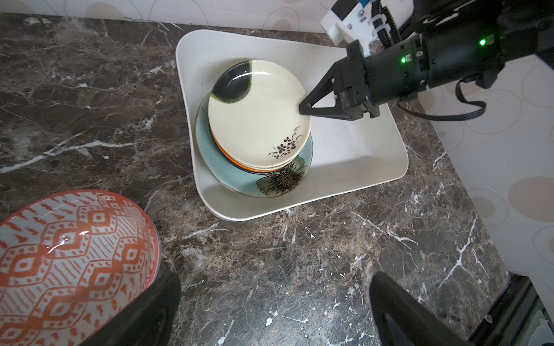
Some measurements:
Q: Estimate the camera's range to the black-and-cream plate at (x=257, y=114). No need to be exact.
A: 12 inches
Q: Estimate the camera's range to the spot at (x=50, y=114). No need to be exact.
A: 10 inches
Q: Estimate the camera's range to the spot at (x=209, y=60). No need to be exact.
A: 12 inches
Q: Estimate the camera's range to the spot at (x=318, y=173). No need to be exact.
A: 14 inches
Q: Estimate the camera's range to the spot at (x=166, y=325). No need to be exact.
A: 3 inches
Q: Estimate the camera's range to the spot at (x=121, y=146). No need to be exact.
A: 10 inches
